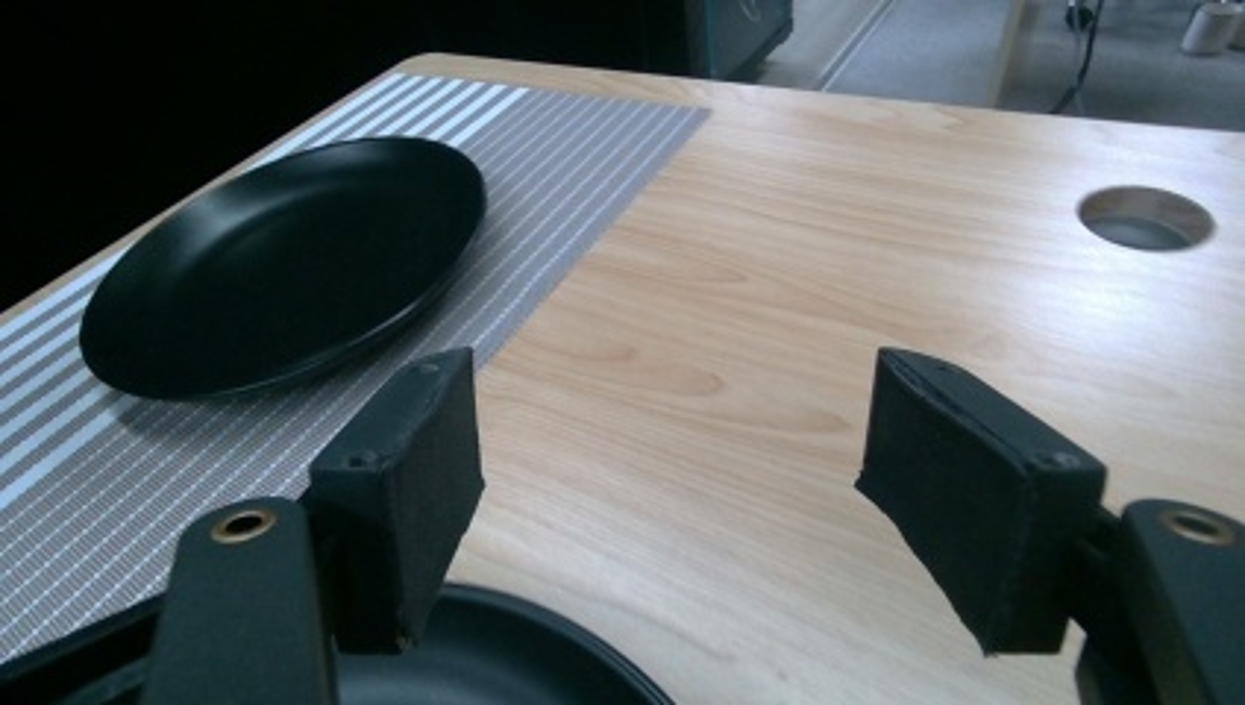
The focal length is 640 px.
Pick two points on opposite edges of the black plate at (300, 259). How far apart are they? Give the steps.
Actual span ≈ 20.6 cm
Opposite edges: (89, 369), (481, 173)
Span in pixels = √((481 - 89)² + (369 - 173)²) = 438 px
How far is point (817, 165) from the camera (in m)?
0.344
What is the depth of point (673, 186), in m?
0.354
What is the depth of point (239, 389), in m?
0.264
